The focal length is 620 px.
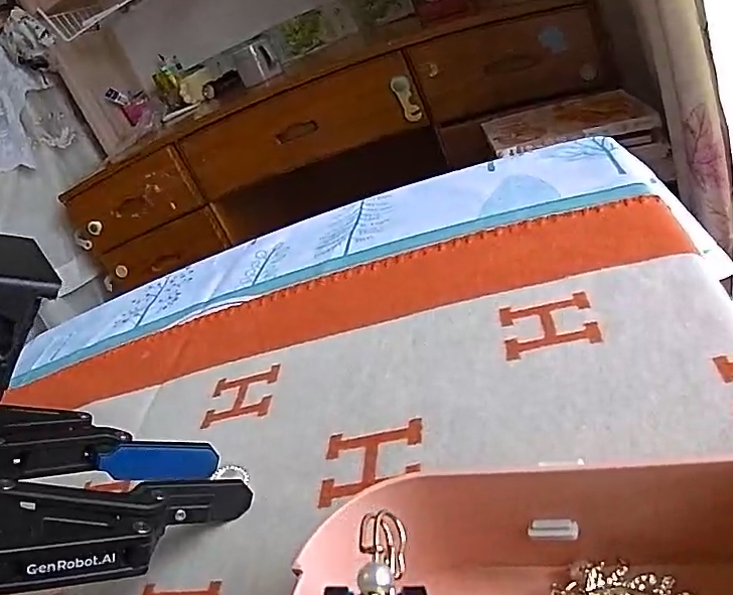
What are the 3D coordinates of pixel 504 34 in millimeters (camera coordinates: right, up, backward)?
(234, 473, -999)

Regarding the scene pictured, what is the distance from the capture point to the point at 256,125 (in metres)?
1.17

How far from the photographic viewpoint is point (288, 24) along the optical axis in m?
1.55

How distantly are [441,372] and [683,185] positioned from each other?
1.867 ft

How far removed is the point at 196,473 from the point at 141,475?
0.03m

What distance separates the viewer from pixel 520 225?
1.275ft

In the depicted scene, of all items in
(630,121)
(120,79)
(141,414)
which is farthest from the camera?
(120,79)

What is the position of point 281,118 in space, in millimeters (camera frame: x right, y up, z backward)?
(-161, 353, -1156)

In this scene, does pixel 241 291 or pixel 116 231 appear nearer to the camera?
pixel 241 291

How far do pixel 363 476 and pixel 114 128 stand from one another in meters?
1.56

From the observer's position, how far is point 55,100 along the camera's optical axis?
4.726ft

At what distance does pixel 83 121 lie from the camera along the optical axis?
4.949 feet

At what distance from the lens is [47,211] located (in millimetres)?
1386

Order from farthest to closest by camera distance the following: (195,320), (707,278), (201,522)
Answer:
1. (195,320)
2. (707,278)
3. (201,522)

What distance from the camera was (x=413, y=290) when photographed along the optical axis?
0.37 m

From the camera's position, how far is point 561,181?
42.9cm

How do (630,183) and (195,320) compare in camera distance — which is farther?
(195,320)

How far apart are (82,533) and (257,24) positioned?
1.62 m

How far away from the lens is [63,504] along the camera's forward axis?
19.2 centimetres

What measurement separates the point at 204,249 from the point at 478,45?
2.346ft

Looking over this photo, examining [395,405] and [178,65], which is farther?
[178,65]

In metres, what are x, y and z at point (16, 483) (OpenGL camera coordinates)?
(-0.130, -0.062, -0.193)

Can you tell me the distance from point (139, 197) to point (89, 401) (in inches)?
37.12
